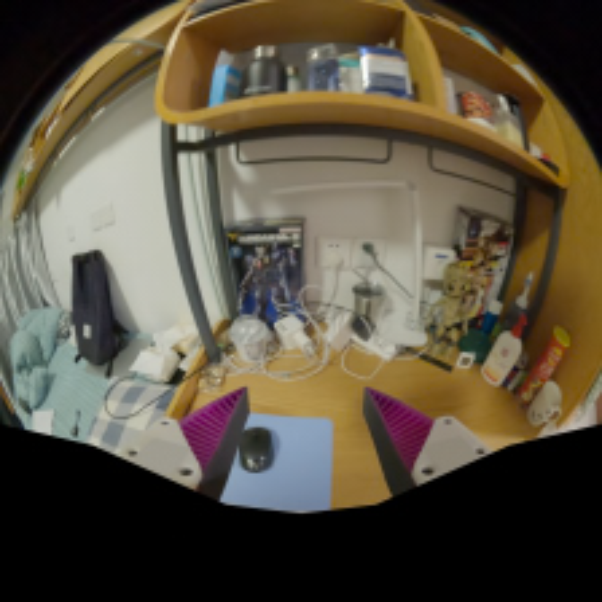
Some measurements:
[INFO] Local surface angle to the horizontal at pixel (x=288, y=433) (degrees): 1
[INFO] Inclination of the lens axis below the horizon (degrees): 33
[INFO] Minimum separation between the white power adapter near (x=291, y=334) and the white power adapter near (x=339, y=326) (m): 0.035
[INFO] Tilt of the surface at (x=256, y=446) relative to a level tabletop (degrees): 6
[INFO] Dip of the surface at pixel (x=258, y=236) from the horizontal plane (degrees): 86
